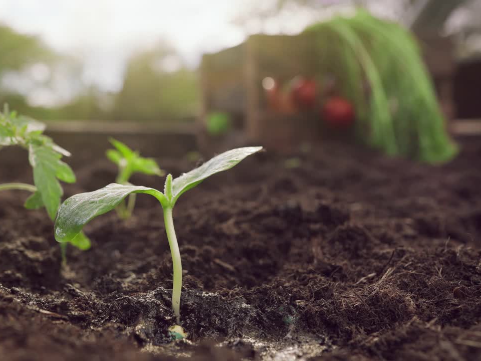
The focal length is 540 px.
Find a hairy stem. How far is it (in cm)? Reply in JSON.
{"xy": [175, 261], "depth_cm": 22.8}
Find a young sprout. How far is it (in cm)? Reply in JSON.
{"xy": [168, 198], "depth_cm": 22.8}
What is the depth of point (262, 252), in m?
0.302
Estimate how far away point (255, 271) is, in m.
0.287
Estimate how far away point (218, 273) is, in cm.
27.9
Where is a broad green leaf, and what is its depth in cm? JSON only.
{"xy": [93, 207], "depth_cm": 21.3}
